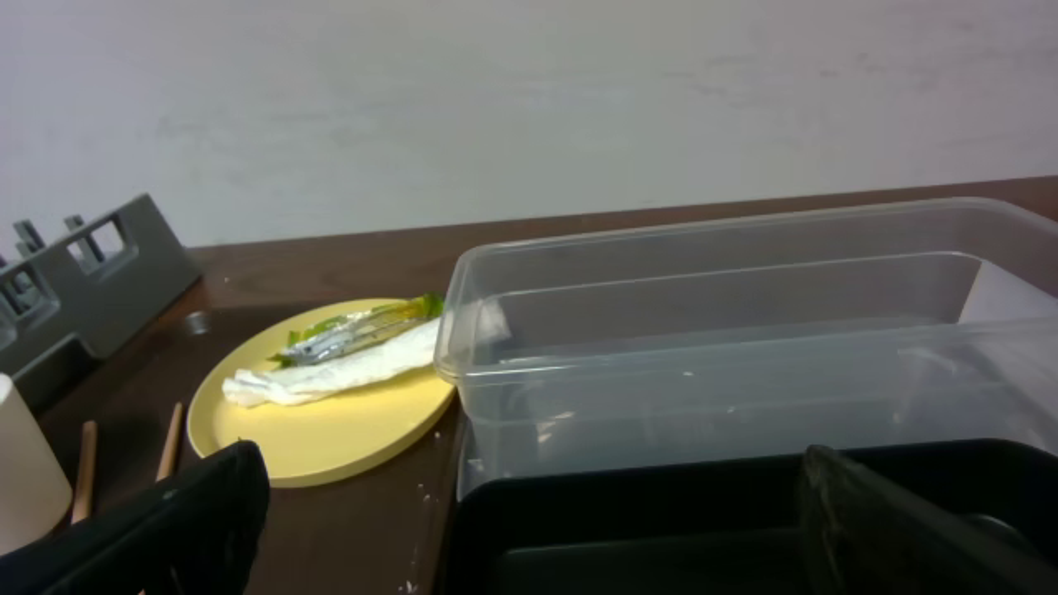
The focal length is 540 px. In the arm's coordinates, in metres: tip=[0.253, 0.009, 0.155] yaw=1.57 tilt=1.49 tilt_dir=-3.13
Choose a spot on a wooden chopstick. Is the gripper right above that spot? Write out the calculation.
Wooden chopstick: at (90, 430)
Spot straight below the gripper: below the picture
Error right in the picture ≈ -0.325 m
Error up in the picture ≈ 0.205 m
Picture right, in the arm's axes = (cos(yaw), sin(yaw)) = (cos(1.57), sin(1.57)) = (0.001, 1.000)
Picture up, in the arm's axes = (-sin(yaw), cos(yaw)) = (-1.000, 0.001)
Move = error right · picture right + error up · picture up = -0.325 · (0.001, 1.000) + 0.205 · (-1.000, 0.001) = (-0.205, -0.325) m
New position = tip + move = (0.253, 0.009) + (-0.205, -0.325) = (0.048, -0.316) m
Distance to move = √((-0.205)² + (-0.325)²) = 0.384 m
Lined up (within 0.02 m)? 0.384 ≥ 0.02, so no
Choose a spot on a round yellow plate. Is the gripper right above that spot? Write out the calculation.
Round yellow plate: at (324, 438)
Spot straight below the gripper: below the picture
Error right in the picture ≈ -0.152 m
Error up in the picture ≈ 0.185 m
Picture right, in the arm's axes = (cos(yaw), sin(yaw)) = (cos(1.57), sin(1.57)) = (0.001, 1.000)
Picture up, in the arm's axes = (-sin(yaw), cos(yaw)) = (-1.000, 0.001)
Move = error right · picture right + error up · picture up = -0.152 · (0.001, 1.000) + 0.185 · (-1.000, 0.001) = (-0.185, -0.152) m
New position = tip + move = (0.253, 0.009) + (-0.185, -0.152) = (0.068, -0.143) m
Distance to move = √((-0.185)² + (-0.152)²) = 0.239 m
Lined up (within 0.02 m)? 0.239 ≥ 0.02, so no
